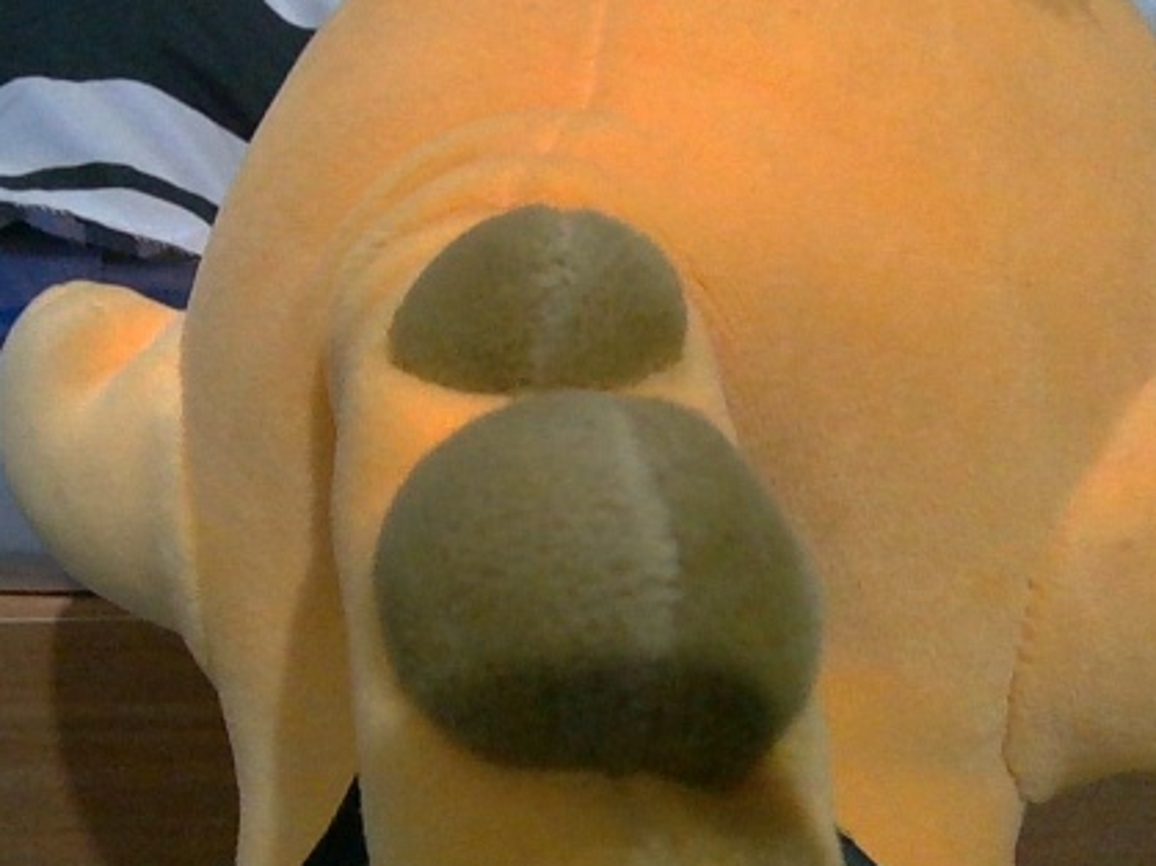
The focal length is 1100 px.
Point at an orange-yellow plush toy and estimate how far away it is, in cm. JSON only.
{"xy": [448, 530], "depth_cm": 6.1}
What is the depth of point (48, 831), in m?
0.283
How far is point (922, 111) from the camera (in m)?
0.112
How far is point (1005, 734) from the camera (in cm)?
11.3
